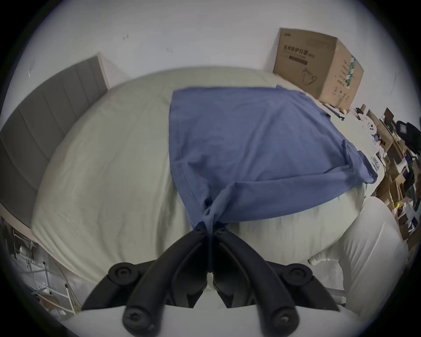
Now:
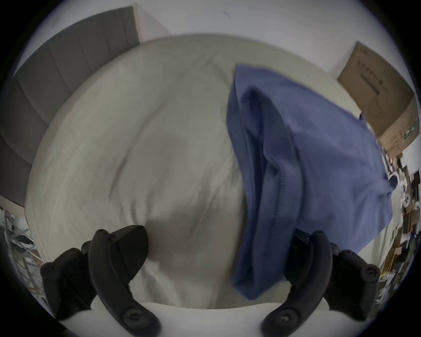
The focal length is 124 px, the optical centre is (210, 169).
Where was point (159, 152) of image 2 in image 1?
[144, 138]
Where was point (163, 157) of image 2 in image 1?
[146, 139]
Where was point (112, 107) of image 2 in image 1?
[111, 131]
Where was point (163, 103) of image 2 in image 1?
[141, 122]
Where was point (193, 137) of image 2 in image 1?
[158, 130]
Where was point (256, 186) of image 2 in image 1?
[186, 134]
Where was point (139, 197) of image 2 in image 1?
[136, 155]
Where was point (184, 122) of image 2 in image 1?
[154, 126]
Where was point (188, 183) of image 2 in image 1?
[158, 143]
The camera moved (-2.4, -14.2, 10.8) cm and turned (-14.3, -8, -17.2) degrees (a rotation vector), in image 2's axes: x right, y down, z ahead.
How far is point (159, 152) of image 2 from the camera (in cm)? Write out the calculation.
Same point in image 1: (144, 138)
Lens distortion: too large to triangulate
Estimated depth: about 12.0 cm
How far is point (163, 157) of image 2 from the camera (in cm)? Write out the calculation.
Same point in image 1: (146, 139)
Lens distortion: too large to triangulate
Estimated depth: about 11.8 cm
